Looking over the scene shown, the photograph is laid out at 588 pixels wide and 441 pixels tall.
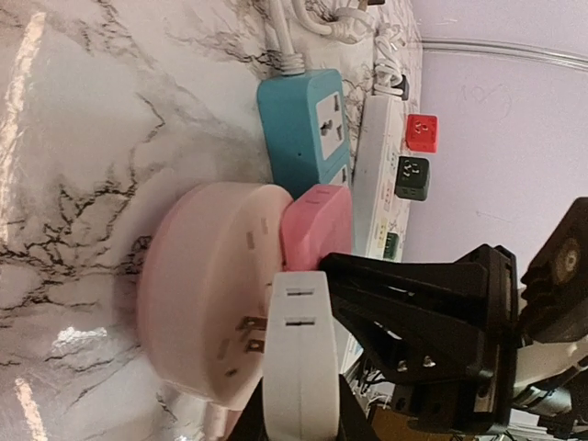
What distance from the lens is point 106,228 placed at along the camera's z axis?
0.310ft

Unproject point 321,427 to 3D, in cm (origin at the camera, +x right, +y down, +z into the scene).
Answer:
(0.5, 4.6, 6.1)

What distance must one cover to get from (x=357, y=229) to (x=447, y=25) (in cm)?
65.6

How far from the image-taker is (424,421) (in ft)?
0.429

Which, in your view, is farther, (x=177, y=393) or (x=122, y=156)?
(x=177, y=393)

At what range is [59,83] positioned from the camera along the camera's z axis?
0.068 m

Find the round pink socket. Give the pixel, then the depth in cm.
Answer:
(207, 303), 9.0 cm

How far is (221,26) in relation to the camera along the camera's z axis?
123mm

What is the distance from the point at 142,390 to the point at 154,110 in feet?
0.390

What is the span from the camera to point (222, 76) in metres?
0.132

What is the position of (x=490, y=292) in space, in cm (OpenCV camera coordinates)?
(9.0, 3.1, 12.6)

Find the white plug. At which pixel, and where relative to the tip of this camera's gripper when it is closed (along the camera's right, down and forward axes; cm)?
[299,358], offset (-0.1, -2.3, -2.5)

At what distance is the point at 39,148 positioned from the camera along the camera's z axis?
68 millimetres

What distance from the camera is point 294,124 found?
6.18 inches

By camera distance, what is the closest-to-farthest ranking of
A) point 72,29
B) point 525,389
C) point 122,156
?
1. point 72,29
2. point 122,156
3. point 525,389

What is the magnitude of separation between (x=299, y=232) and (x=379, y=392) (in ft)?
2.632

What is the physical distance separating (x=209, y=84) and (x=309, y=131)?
0.056 metres

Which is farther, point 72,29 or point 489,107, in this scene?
point 489,107

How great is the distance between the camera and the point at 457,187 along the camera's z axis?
2.333 feet
